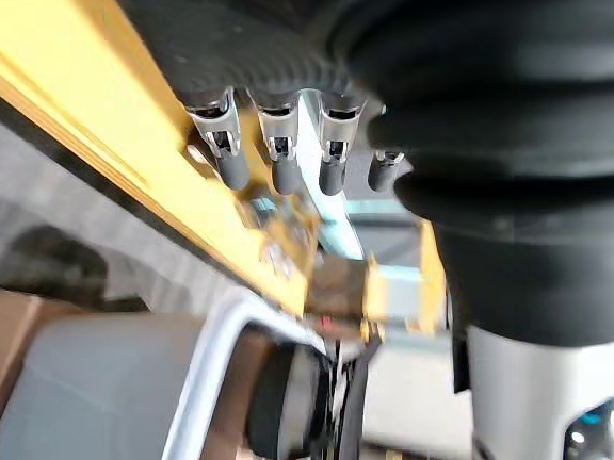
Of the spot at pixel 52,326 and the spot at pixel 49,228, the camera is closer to the spot at pixel 52,326.
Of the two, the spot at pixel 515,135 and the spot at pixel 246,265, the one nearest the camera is the spot at pixel 515,135.
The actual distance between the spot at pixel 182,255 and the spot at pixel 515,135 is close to 98.6 centimetres.
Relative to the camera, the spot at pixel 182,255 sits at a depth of 94.6 centimetres.
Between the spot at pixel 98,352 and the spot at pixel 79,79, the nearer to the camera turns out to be the spot at pixel 98,352.
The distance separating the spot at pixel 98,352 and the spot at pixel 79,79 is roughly 34.2 centimetres.
